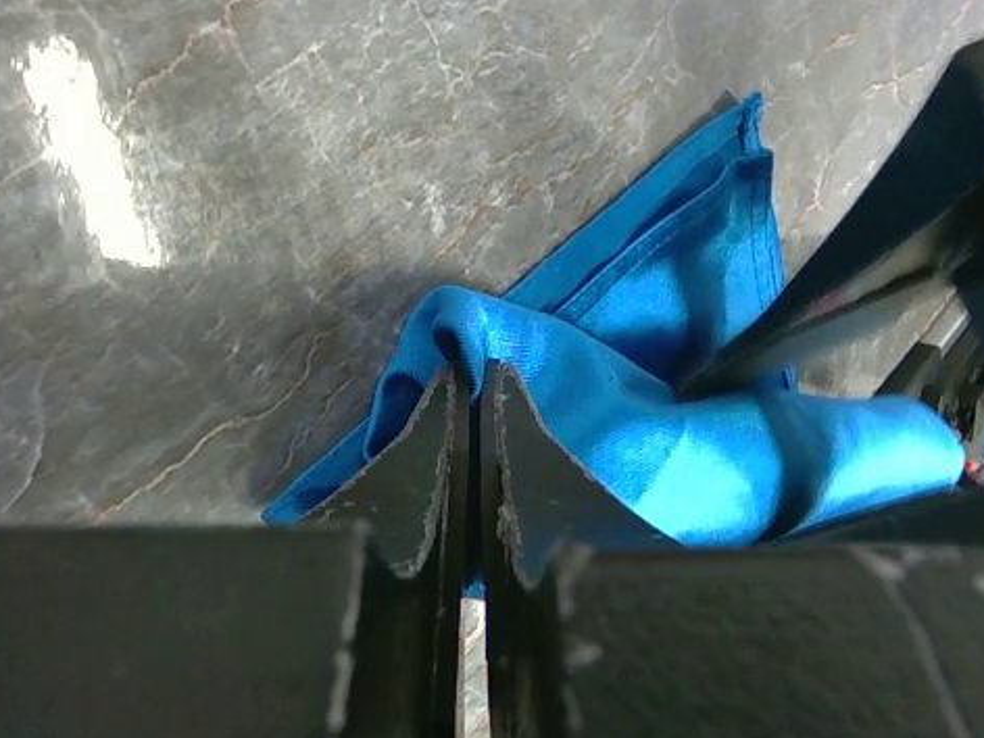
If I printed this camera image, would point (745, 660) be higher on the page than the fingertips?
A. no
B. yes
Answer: A
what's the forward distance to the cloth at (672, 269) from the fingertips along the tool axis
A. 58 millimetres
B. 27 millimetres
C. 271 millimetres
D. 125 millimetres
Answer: A
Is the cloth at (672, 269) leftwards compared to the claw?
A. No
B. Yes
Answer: A
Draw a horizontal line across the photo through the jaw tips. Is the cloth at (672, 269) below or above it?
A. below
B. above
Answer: B
